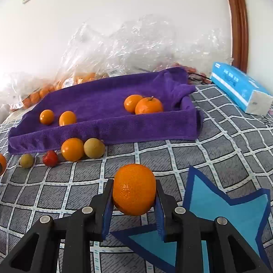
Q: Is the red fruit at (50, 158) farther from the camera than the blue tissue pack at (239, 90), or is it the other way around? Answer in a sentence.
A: Checking the red fruit at (50, 158) against the blue tissue pack at (239, 90), the farther from the camera turns out to be the blue tissue pack.
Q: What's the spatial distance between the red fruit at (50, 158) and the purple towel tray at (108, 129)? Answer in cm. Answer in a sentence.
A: The distance of the red fruit at (50, 158) from the purple towel tray at (108, 129) is about 9.0 centimeters.
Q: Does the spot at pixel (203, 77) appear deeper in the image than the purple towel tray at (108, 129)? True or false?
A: True.
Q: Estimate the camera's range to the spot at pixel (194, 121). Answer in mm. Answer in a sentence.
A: The spot at pixel (194, 121) is at a depth of 175 millimeters.
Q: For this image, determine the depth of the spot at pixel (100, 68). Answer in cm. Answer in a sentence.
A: The spot at pixel (100, 68) lies at roughly 37.5 centimeters from the camera.
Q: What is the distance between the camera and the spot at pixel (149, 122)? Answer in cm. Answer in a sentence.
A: The spot at pixel (149, 122) lies at roughly 17.8 centimeters from the camera.
